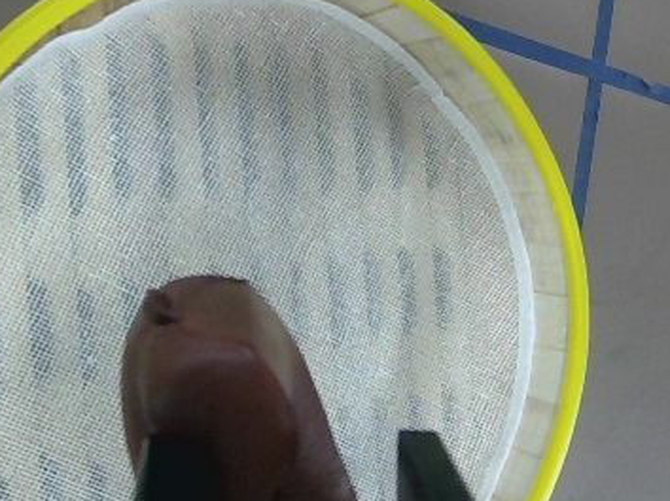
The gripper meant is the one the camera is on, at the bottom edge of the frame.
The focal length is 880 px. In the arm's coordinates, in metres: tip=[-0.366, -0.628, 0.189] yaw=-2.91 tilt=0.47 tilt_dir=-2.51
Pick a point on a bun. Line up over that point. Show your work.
Bun: at (231, 409)
Spot straight below the gripper: (292, 489)
Offset right in the image ≈ -0.016 m
Offset up in the image ≈ 0.017 m
Image right, in the arm's axes = (cos(yaw), sin(yaw)) = (cos(-2.91), sin(-2.91)) = (-0.973, -0.230)
Image up, in the arm's axes = (-sin(yaw), cos(yaw)) = (0.230, -0.973)
Move = offset right · image right + offset up · image up = -0.016 · (-0.973, -0.230) + 0.017 · (0.230, -0.973) = (0.019, -0.013) m
New position = tip + move = (-0.366, -0.628) + (0.019, -0.013) = (-0.347, -0.641) m
Length of the move = √(0.019² + (-0.013)²) = 0.023 m
Lined up to begin with (within 0.02 m)? 0.023 ≥ 0.02, so no
